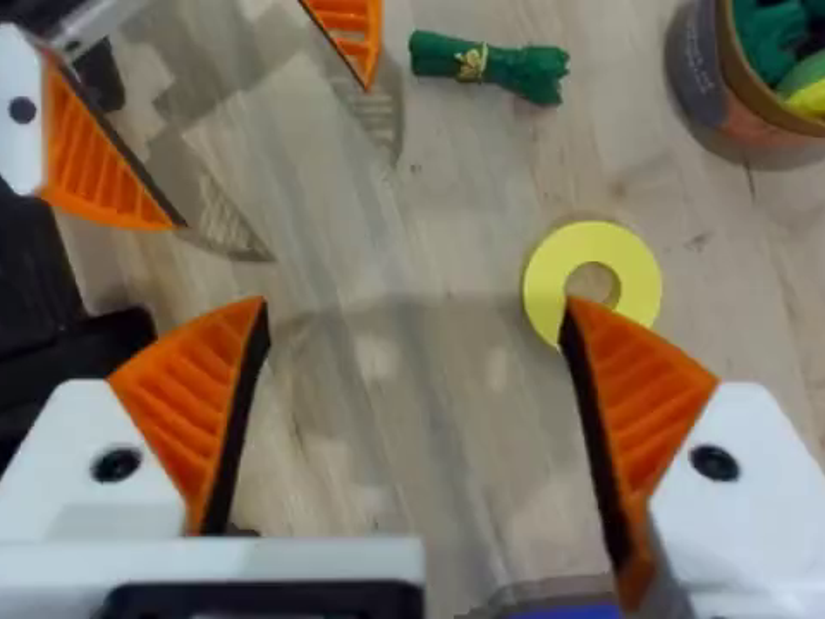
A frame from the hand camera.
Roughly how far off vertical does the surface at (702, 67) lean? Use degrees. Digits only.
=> 7
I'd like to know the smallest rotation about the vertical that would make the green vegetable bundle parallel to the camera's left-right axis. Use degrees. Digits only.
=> 4
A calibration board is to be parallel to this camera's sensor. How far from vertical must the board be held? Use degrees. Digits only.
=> 86
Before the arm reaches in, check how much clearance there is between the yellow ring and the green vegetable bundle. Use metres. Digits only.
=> 0.075
